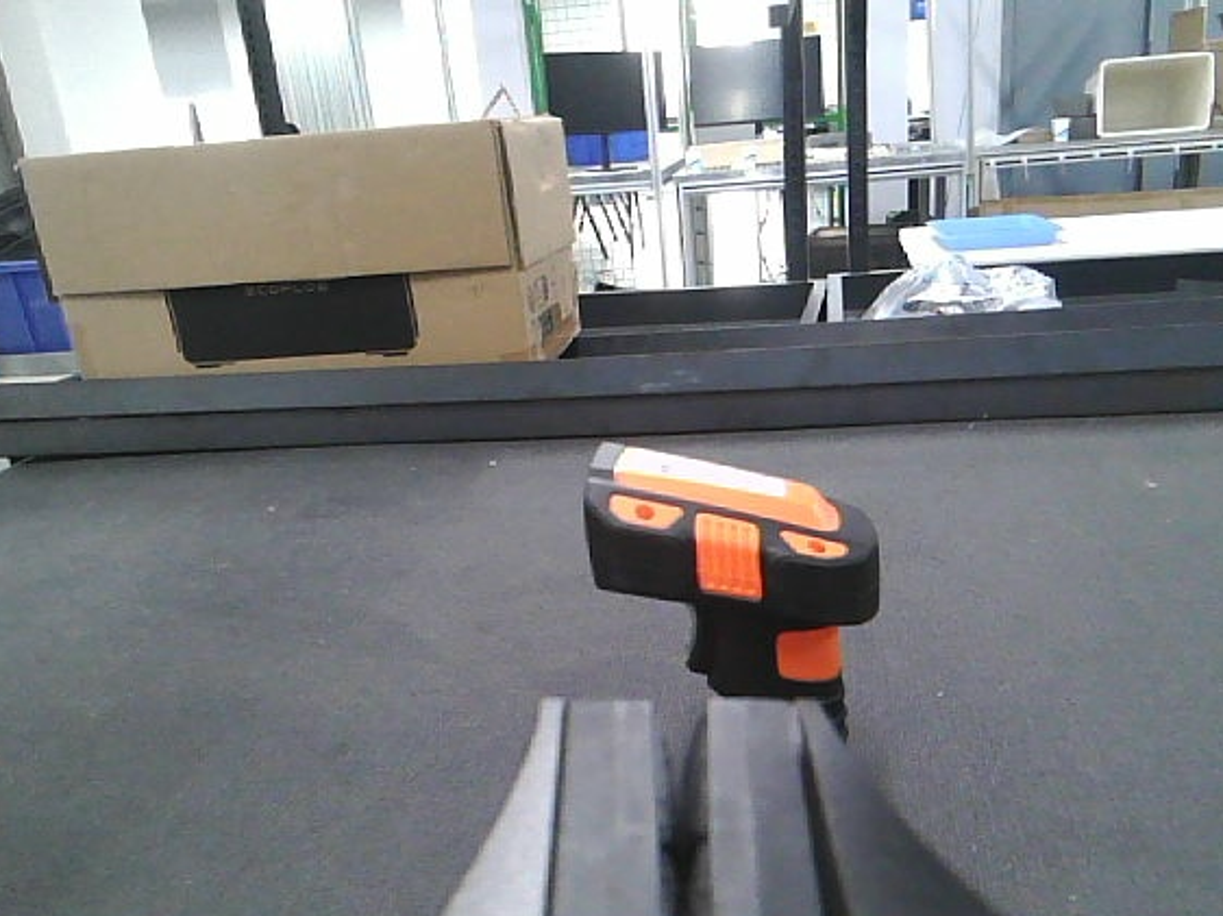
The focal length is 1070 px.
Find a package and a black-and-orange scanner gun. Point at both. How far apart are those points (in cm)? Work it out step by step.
Package: at (405, 244), depth ≈ 102.7 cm
Black-and-orange scanner gun: at (773, 560), depth ≈ 34.5 cm
Offset in the image plane ≈ 39.0 cm
Depth offset = 102.7 − 34.5 = 68.2 cm
Straight-line distance = √(offset in the image plane² + depth offset²) = √(39.0² + 68.2²) = 78.6 cm
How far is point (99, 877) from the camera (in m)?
0.471
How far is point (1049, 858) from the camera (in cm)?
43.2
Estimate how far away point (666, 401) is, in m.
1.012
